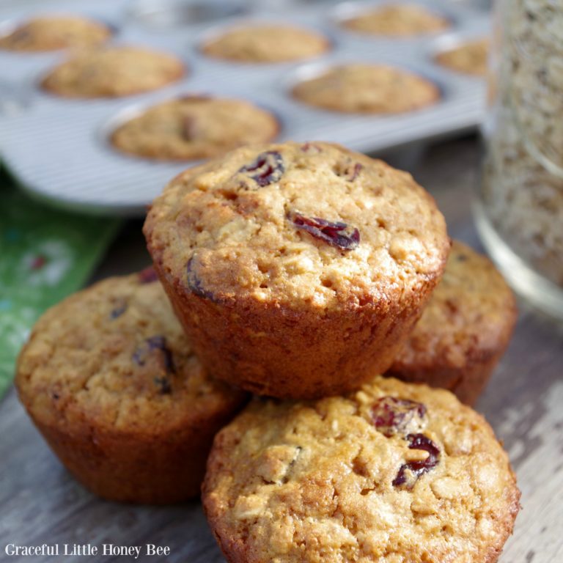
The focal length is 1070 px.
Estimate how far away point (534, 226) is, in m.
0.331
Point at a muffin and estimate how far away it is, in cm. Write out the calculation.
Pixel: (297, 265)
Opposite edges: (150, 252), (440, 274)
Apparent span = √((440 - 150)² + (274 - 252)²) = 291 px
Actual span ≈ 6.8 cm
Distance from the camera = focal length · actual span / apparent span = 1070 · 6.8 / 291 = 25.0 cm
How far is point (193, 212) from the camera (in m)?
0.254
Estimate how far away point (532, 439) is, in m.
0.300
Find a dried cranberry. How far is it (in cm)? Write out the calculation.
Pixel: (328, 231)
Opposite edges: (289, 216), (359, 243)
Apparent span = √((359 - 289)² + (243 - 216)²) = 75 px
Actual span ≈ 1.7 cm
Distance from the camera = focal length · actual span / apparent span = 1070 · 1.7 / 75 = 24.3 cm
